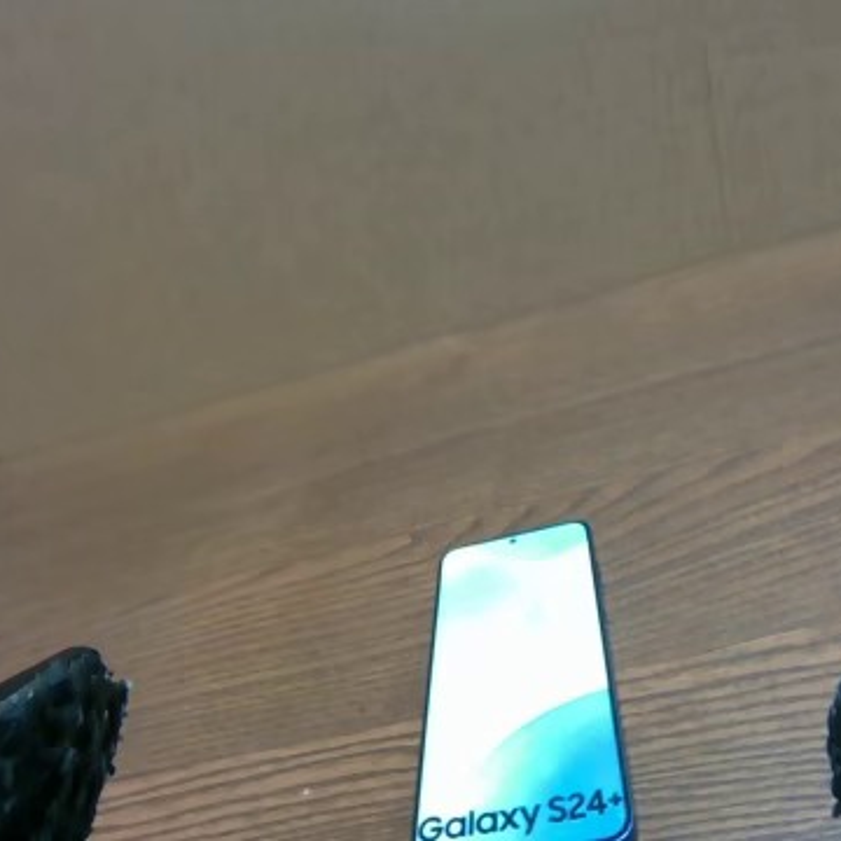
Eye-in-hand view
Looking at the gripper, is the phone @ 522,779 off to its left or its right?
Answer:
Right.
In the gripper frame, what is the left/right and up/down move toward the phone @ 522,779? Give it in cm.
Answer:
Right: 1.3 centimetres; down: 15.1 centimetres.
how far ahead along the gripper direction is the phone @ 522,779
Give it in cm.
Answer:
About 10.8 centimetres.
